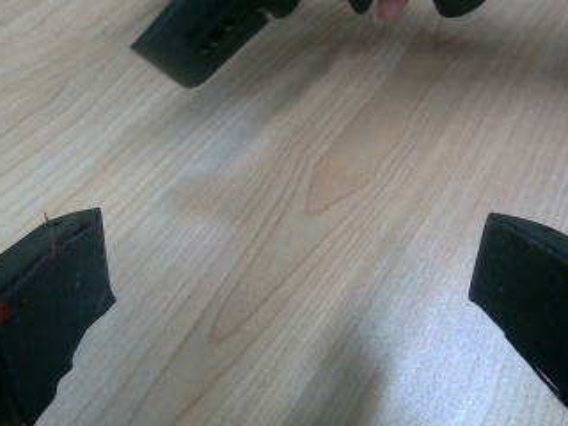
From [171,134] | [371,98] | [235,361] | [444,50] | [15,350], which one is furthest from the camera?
[444,50]

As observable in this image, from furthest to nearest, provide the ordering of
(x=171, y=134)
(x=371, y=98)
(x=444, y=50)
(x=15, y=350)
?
(x=444, y=50) → (x=371, y=98) → (x=171, y=134) → (x=15, y=350)

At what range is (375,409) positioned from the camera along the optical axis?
11.8 centimetres

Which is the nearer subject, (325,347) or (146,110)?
(325,347)

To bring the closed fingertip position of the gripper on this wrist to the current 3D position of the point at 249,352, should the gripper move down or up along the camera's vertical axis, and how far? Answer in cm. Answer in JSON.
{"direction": "down", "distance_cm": 3.7}

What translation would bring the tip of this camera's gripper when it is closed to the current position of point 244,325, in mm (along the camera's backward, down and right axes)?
(-12, 29, -14)

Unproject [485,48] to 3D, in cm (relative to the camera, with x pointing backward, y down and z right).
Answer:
(-21.0, -8.6, 10.5)

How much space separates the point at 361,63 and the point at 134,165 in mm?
122

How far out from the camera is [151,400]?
0.112 m

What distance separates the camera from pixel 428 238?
149mm

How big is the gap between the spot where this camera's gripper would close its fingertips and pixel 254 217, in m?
0.036

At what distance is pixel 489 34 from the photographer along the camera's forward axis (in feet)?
0.710

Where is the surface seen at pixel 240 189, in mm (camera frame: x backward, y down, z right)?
(-153, -10, -18)

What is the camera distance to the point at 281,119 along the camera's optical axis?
0.173m

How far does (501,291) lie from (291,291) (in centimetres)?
6.5

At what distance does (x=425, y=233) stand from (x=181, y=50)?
0.108 meters

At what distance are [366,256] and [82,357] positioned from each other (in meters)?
0.101

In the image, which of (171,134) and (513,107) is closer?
(171,134)

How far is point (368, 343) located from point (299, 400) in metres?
0.029

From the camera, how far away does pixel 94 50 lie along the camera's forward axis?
0.616 feet

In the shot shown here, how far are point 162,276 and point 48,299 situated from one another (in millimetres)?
69

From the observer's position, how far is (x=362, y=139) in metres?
0.171

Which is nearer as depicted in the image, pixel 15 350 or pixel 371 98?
pixel 15 350

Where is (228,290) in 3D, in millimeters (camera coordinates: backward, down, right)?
(-132, 27, -19)

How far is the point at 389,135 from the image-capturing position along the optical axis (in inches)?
6.83

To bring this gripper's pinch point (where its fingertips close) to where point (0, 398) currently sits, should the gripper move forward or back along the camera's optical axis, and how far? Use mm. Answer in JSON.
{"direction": "back", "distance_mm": 59}

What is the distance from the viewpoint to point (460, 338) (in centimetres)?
13.1
